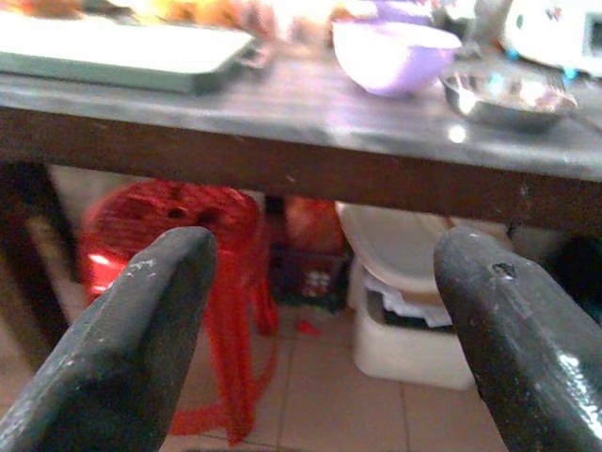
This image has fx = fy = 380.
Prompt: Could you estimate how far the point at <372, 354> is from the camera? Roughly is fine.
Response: 90 centimeters

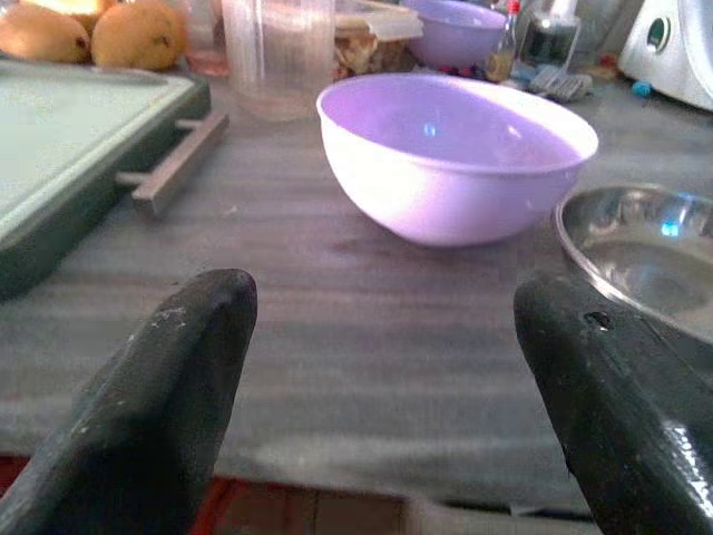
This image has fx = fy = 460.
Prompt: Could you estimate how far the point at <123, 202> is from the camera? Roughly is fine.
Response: 25 centimeters

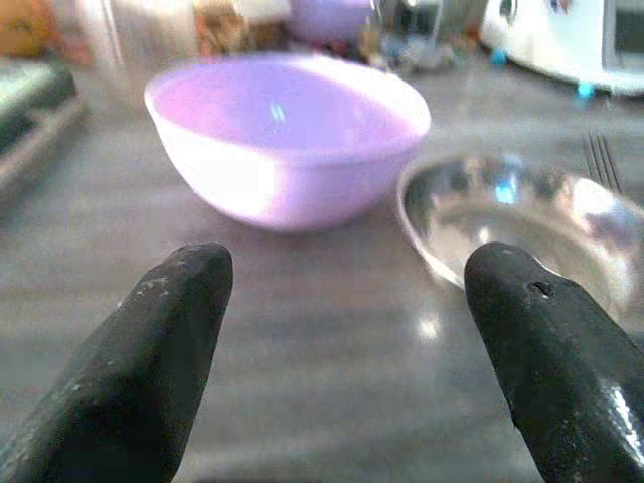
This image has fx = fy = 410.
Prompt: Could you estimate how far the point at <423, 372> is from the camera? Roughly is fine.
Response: 16 centimeters

